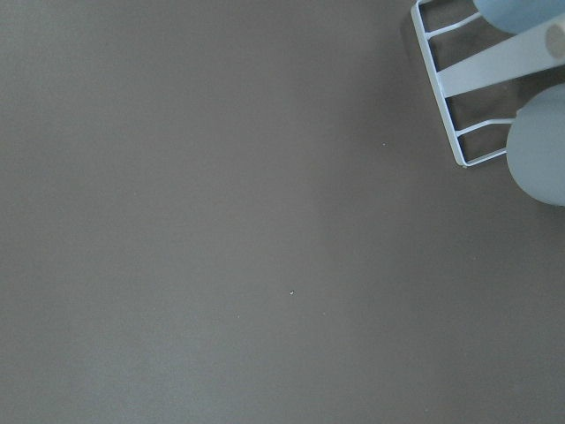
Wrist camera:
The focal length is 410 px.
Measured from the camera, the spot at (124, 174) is 338 mm away.
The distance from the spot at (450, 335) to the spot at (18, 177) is 390 mm.
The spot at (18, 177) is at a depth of 339 mm.
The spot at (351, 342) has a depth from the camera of 360 mm.
